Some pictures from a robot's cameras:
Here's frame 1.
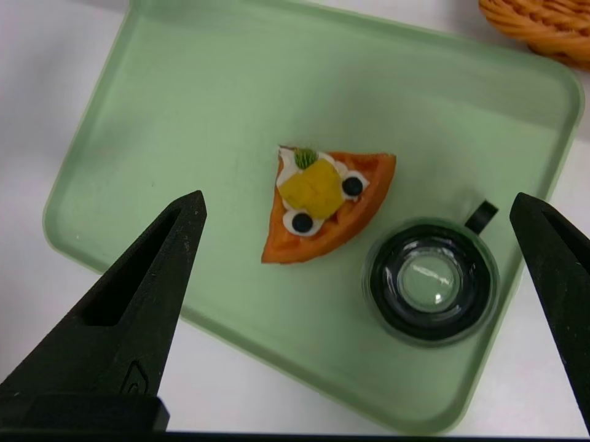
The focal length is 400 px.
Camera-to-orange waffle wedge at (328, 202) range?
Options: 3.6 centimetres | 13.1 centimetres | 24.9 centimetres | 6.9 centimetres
24.9 centimetres
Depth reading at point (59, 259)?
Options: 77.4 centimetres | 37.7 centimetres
37.7 centimetres
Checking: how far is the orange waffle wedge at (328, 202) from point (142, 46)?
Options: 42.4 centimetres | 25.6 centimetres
25.6 centimetres
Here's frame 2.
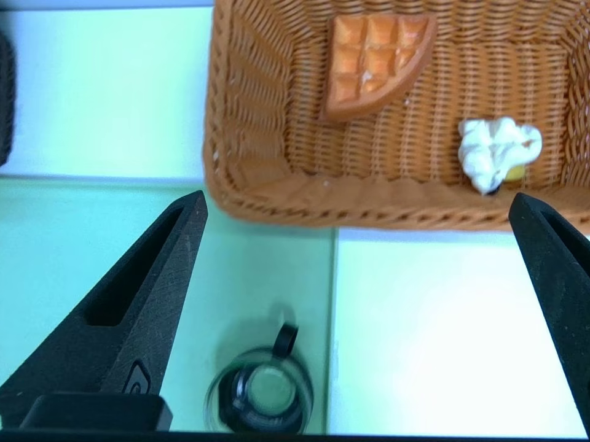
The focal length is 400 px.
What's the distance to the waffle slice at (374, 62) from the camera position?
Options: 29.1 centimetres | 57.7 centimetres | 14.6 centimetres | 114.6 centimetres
29.1 centimetres
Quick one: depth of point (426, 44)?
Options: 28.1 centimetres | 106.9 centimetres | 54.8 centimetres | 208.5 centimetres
28.1 centimetres
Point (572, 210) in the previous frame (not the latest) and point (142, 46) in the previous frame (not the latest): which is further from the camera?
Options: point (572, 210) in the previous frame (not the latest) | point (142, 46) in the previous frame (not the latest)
point (142, 46) in the previous frame (not the latest)
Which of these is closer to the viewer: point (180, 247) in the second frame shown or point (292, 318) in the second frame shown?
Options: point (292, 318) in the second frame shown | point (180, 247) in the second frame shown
point (180, 247) in the second frame shown
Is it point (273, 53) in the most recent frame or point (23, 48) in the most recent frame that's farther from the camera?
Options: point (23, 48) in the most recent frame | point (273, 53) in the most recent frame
point (23, 48) in the most recent frame
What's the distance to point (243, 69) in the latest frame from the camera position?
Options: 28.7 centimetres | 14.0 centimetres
28.7 centimetres
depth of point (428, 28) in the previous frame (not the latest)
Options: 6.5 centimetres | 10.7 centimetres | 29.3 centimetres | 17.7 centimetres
29.3 centimetres
